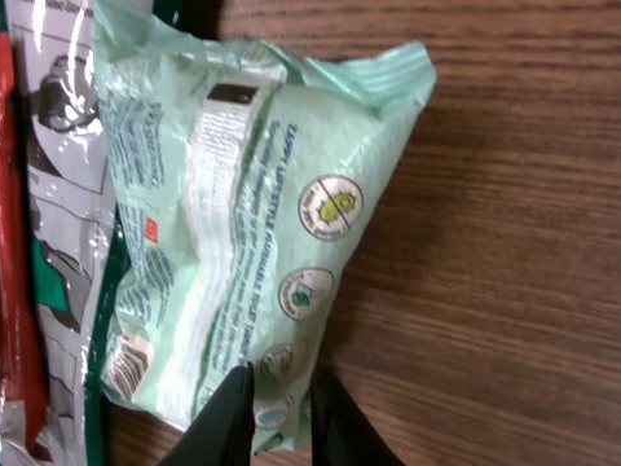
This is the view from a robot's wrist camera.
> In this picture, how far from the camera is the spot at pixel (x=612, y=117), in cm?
9.1 centimeters
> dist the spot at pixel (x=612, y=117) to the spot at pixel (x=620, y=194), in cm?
1.6 centimeters
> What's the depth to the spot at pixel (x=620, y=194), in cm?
9.3 centimeters
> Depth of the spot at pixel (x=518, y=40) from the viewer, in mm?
93 millimeters
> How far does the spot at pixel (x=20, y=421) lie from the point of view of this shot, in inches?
5.7 inches
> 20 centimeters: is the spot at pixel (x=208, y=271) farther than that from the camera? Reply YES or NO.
NO
